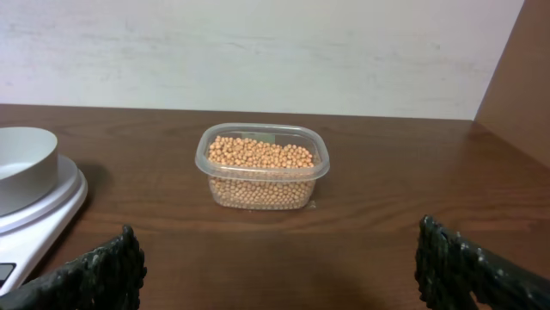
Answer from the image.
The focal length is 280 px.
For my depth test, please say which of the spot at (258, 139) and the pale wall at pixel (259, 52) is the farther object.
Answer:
pale wall at pixel (259, 52)
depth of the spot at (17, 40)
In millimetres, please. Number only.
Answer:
512
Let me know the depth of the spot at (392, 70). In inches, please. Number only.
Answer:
23.5
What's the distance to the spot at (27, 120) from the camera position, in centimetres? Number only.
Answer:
51.4
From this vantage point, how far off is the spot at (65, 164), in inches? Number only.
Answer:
13.4
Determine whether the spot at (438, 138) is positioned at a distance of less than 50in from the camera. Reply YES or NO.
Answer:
YES
